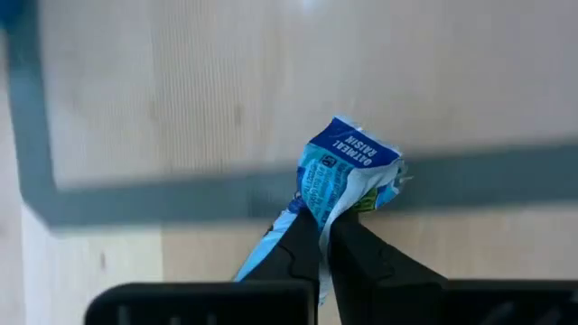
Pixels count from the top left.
Which one is closer to the lens, the spot at pixel (24, 248) or the granola bar at pixel (341, 176), in this image?
Answer: the granola bar at pixel (341, 176)
Which of the spot at pixel (380, 106) or the spot at pixel (315, 233) is the shorter distance from the camera?
Answer: the spot at pixel (315, 233)
Guess how far the spot at pixel (476, 68) is from the lens. Roughly is fine.
Answer: 0.12 m
Check whether the distance from the camera to the spot at pixel (167, 254) is below 0.07 m. (Y/N)
Answer: N
For my depth test, please say which of the spot at pixel (129, 164) and the spot at pixel (470, 237) is the farther object.
Answer: the spot at pixel (129, 164)
